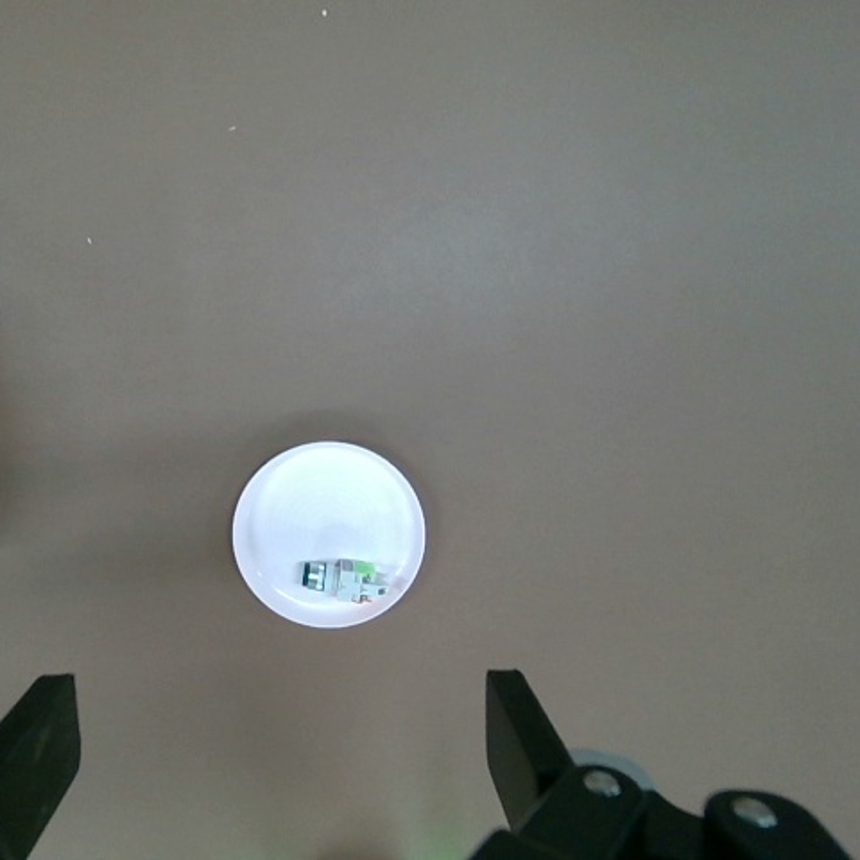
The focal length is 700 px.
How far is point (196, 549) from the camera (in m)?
0.69
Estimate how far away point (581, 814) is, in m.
0.10
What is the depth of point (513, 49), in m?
0.61
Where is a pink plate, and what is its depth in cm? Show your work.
Location: (328, 536)
Edge pixels: (232, 534), (425, 534)
Apparent span = 425 - 232 = 193 px
Actual span ~ 18.6 cm
Depth = focal length * actual span / apparent span = 700 * 18.6 / 193 = 67.5 cm
